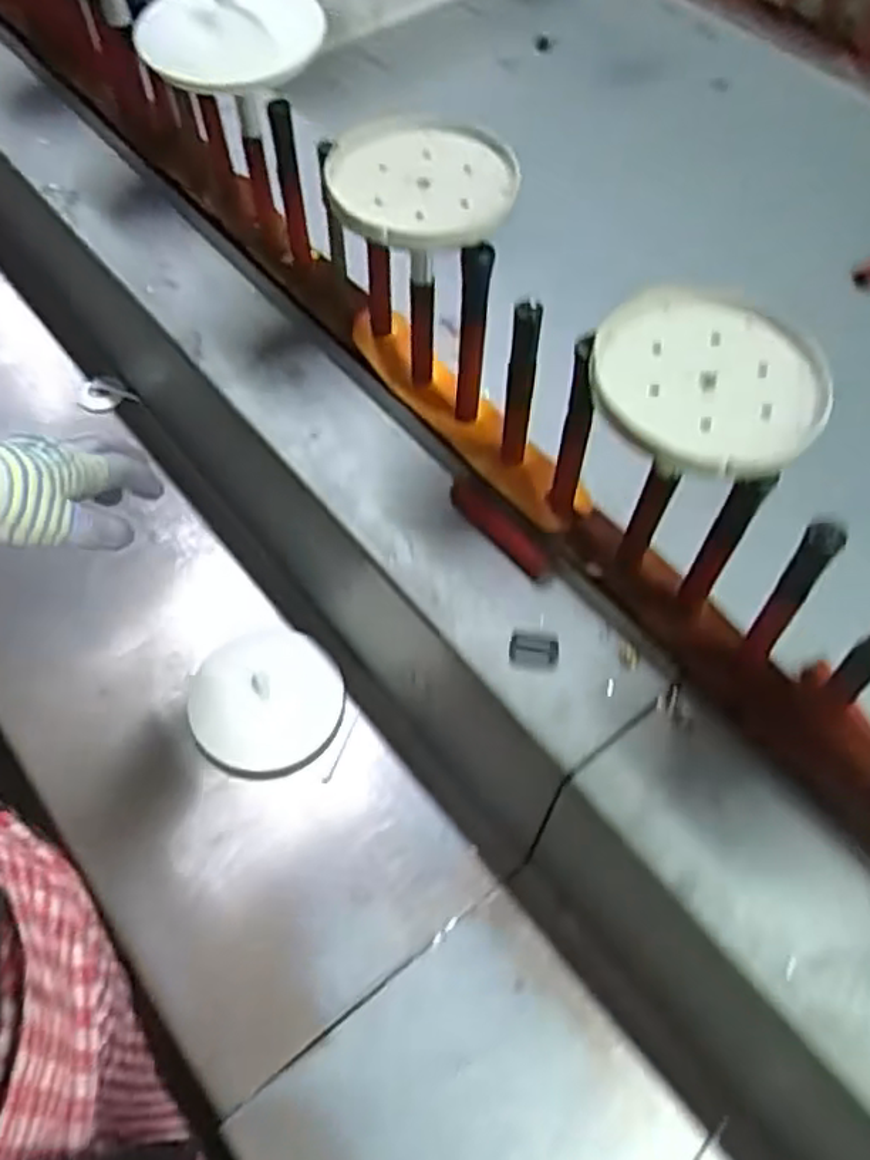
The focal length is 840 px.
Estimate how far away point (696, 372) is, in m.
0.395
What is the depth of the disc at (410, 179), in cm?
49.8
